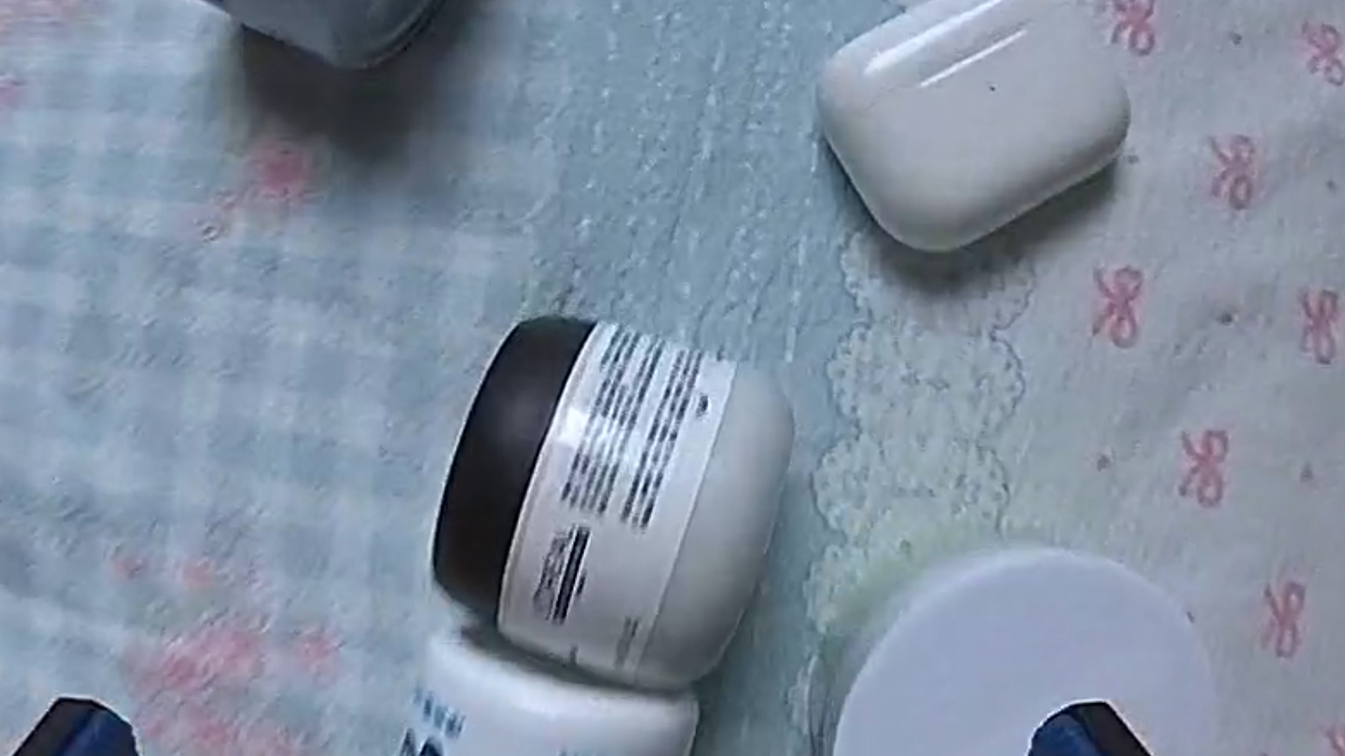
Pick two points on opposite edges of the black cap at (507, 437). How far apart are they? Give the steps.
Real size ≈ 4.6 cm
Endpoints: (454, 598), (548, 317)
Apparent size = sqrt((548 - 454)^2 + (598 - 317)^2) = 296 px
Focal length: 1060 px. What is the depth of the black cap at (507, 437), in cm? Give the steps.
Distance = focal length * real size / apparent size = 1060 * 4.6 / 296 = 16.5 cm
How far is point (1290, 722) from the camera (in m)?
0.178
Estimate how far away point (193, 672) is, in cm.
20.6
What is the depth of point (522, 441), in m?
0.154
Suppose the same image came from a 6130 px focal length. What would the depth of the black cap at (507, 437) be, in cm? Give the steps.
Distance = focal length * real size / apparent size = 6130 * 4.6 / 296 = 95.3 cm
